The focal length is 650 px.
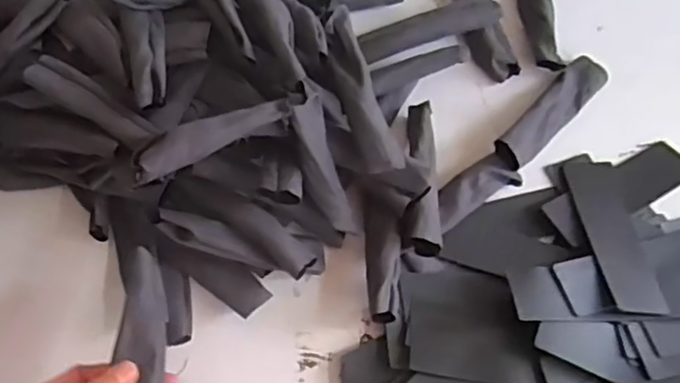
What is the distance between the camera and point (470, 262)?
57.7cm

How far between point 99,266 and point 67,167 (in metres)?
0.093

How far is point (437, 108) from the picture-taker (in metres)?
0.646

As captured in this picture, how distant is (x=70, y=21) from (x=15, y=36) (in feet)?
0.159

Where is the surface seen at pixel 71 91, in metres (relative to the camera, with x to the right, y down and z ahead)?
(-0.211, -0.079, 0.485)

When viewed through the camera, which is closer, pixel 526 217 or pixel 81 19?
pixel 81 19

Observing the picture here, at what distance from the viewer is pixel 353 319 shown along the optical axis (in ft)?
1.896

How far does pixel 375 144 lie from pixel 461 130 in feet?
0.445

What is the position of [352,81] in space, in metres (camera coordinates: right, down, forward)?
(0.009, -0.092, 0.546)

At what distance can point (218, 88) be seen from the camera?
0.549 meters

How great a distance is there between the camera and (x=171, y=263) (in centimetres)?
55.6

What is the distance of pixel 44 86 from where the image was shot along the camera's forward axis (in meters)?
0.488

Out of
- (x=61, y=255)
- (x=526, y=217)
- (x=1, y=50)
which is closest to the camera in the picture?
(x=1, y=50)

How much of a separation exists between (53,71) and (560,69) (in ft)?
1.583

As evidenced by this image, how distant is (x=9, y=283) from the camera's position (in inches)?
21.65

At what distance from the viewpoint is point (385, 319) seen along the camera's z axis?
0.552m

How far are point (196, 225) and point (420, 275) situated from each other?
198 mm

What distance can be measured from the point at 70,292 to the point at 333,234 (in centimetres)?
24.0

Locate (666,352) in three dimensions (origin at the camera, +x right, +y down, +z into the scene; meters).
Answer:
(0.252, 0.126, 0.563)

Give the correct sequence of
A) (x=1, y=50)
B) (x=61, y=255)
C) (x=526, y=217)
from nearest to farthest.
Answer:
(x=1, y=50)
(x=61, y=255)
(x=526, y=217)

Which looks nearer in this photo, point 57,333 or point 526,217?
point 57,333

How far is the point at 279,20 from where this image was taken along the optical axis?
0.512m

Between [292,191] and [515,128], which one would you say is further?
[515,128]
